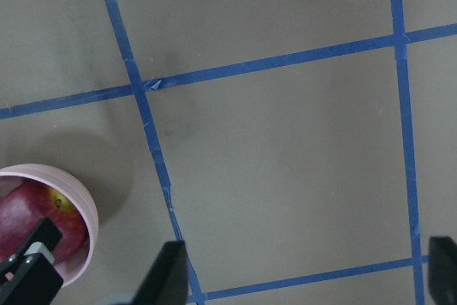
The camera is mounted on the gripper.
To line the gripper up with the apple at column 32, row 201, it needs to move 8.5 inches to the left.
The axial distance from the jaws to the apple at column 32, row 201 is 6.5 inches.
